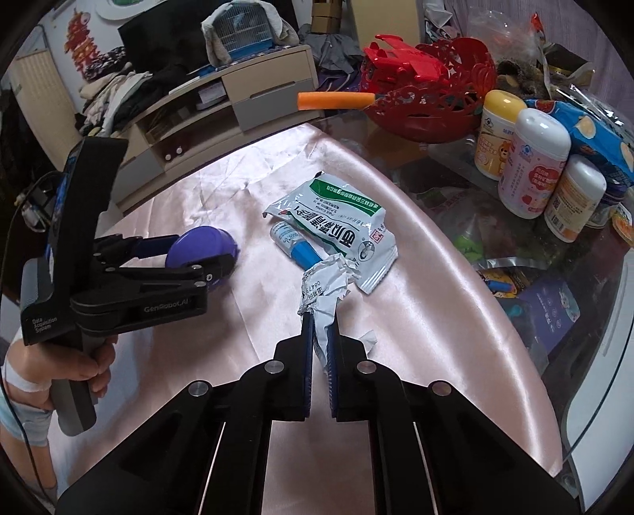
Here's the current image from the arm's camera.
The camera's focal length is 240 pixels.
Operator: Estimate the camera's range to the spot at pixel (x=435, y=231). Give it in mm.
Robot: 164 millimetres
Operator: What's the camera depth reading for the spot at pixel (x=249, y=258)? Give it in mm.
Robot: 212 millimetres
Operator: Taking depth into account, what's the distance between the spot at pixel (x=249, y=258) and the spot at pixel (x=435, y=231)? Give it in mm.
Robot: 157 millimetres
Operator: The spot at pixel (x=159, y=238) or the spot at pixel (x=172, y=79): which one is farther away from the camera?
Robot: The spot at pixel (x=172, y=79)
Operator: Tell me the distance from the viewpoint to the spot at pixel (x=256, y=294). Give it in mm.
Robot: 189 millimetres
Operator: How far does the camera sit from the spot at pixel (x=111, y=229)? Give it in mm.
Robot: 321 millimetres
